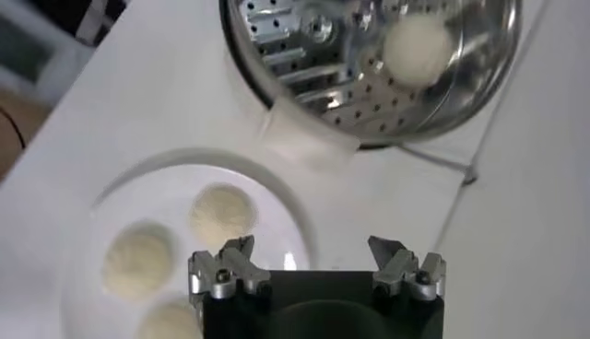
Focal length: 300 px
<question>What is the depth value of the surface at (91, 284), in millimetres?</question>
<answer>377 millimetres</answer>
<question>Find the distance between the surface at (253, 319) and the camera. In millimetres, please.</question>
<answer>130 millimetres</answer>
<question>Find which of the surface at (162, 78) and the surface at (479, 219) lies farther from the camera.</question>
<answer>The surface at (479, 219)</answer>
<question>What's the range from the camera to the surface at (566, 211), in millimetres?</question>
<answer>552 millimetres</answer>
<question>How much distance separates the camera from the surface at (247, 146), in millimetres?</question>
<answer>439 millimetres</answer>
